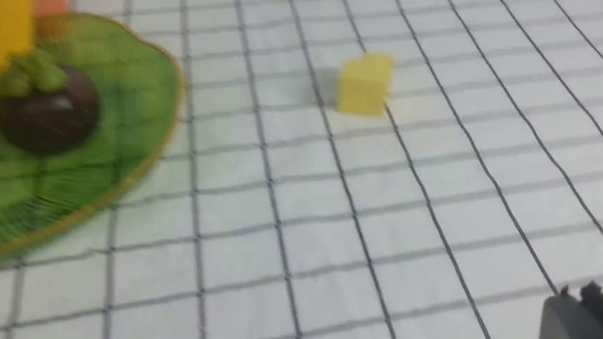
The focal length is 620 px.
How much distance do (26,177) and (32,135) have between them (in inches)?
1.14

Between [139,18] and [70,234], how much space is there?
23.9 cm

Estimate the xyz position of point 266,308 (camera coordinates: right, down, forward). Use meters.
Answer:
(-0.018, 0.074, 0.331)

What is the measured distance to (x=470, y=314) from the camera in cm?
32.2

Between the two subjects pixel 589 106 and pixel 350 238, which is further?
pixel 589 106

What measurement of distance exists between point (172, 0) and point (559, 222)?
379mm

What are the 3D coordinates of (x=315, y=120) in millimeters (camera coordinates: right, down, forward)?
(10, -35, 446)

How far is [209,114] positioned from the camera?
1.494ft

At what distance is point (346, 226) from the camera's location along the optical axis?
372 millimetres

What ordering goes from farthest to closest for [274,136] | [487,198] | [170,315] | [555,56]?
[555,56] → [274,136] → [487,198] → [170,315]

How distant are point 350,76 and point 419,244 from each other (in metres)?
0.132

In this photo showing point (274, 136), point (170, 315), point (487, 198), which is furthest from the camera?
point (274, 136)

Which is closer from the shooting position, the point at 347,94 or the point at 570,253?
the point at 570,253

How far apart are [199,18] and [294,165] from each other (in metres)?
0.200

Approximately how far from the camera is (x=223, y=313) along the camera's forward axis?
1.081 ft

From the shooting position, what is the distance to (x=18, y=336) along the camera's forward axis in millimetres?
325

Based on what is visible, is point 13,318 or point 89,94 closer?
point 13,318

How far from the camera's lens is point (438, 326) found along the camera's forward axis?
1.043 feet

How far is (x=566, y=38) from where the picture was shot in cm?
51.1

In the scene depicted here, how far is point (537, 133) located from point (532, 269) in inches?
4.82

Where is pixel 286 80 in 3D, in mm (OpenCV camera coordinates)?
(-11, -68, 482)

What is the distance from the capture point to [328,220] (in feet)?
1.236

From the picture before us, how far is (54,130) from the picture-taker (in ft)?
1.327
